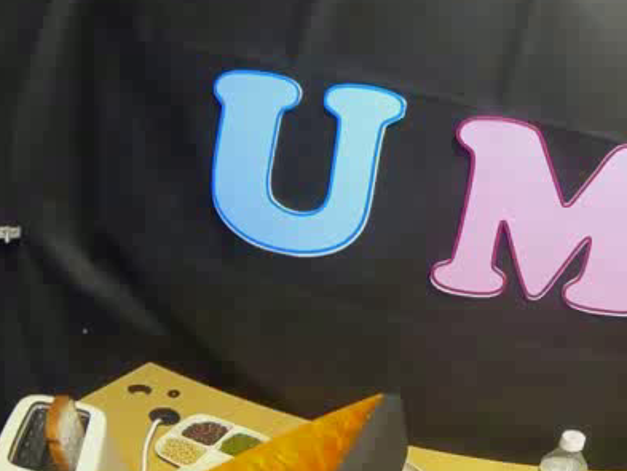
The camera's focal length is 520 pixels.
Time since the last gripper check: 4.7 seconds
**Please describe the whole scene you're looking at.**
A dark cloth backdrop fills most of the view, with a large blue U and a pink M on it. Along the bottom is a tan table with a white toaster holding a slice of bread, a white dish whose sections hold small grains or seeds of different colours, and a clear bottle with a white cap. An orange, pointed shape with a grey side juts up in front of the table.

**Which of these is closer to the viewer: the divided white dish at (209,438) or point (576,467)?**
Point (576,467) is closer.

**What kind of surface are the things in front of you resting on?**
They are on a light tan tabletop.

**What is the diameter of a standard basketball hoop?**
18 inches, about 46 cm

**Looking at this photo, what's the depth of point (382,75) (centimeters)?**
Estimated at 81.0 centimetres.

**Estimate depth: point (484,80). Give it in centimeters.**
The depth is 75.6 centimetres.

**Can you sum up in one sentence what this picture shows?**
A blue letter U and a pink letter M hang on a black backdrop above a table holding a white toaster with bread in it, a divided dish and a clear bottle.

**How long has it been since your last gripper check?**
It has been 4.7 seconds since my last gripper check.

